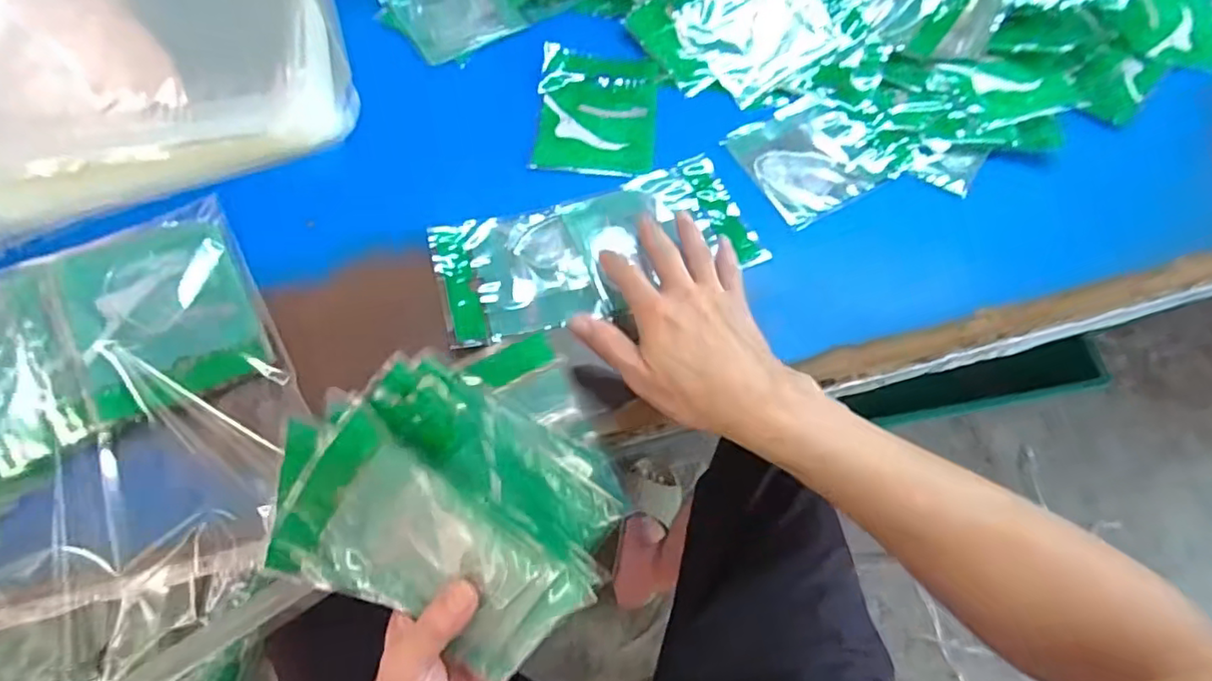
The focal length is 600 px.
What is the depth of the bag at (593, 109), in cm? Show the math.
Endpoints: (593, 56), (593, 175)
Real size ≈ 10.4 cm
Apparent size = 175 − 56 = 119 px
Distance = focal length × real size / apparent size = 600 × 10.4 / 119 = 52.4 cm
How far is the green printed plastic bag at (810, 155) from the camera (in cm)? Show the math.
Endpoints: (759, 187), (873, 124)
Real size ≈ 11.2 cm
Apparent size = √((873 − 759)² + (187 − 124)²) = 130 px
Distance = focal length × real size / apparent size = 600 × 11.2 / 130 = 51.7 cm
